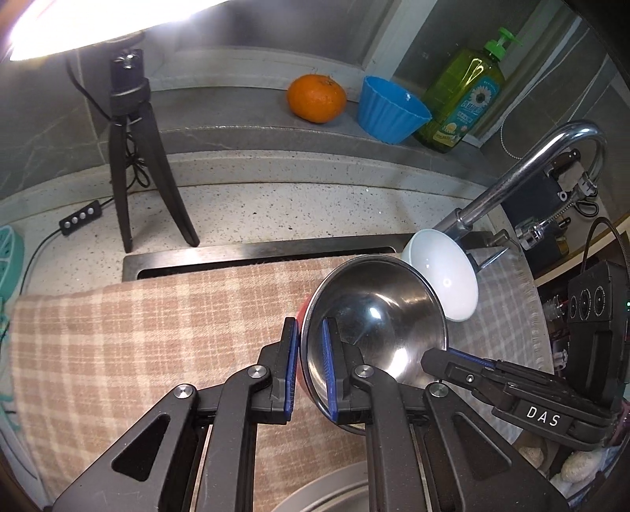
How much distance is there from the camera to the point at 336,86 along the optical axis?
0.785 ft

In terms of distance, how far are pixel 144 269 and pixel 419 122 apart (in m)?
0.384

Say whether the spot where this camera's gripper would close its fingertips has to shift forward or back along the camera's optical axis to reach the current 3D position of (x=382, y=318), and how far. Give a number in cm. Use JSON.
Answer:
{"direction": "forward", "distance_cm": 4.5}

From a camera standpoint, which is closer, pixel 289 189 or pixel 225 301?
pixel 225 301

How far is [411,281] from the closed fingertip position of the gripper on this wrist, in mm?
82

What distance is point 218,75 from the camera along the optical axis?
0.822ft

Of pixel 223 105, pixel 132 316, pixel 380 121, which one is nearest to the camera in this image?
pixel 132 316

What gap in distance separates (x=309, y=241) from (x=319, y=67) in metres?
0.273

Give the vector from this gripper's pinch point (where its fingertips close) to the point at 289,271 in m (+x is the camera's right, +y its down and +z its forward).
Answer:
(-0.021, -0.025, 0.106)

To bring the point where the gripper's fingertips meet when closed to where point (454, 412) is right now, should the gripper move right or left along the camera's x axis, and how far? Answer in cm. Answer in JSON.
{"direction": "right", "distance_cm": 4.4}

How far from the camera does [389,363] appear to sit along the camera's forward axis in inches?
6.42

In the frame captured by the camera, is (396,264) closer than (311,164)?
Yes

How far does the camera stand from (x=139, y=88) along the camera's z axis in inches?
3.85

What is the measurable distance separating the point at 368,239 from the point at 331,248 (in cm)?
5.9

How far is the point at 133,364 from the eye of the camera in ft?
0.507

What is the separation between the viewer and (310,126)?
0.274 meters

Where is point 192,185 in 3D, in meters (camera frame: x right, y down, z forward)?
(-0.157, -0.101, 0.283)

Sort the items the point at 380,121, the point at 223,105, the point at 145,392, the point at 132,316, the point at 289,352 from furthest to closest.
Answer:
1. the point at 380,121
2. the point at 223,105
3. the point at 132,316
4. the point at 145,392
5. the point at 289,352

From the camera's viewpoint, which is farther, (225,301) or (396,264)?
(225,301)

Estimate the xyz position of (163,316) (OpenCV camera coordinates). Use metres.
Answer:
(-0.131, 0.049, 0.184)

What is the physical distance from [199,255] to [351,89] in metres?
0.345

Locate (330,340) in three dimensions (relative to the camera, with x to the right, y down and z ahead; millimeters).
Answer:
(9, 34, 99)

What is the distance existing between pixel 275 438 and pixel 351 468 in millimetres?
71

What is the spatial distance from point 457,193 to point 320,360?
0.501m

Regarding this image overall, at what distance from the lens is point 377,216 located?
1.171ft

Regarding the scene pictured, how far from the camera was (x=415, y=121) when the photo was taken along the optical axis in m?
0.260

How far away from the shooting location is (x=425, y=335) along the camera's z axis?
0.523ft
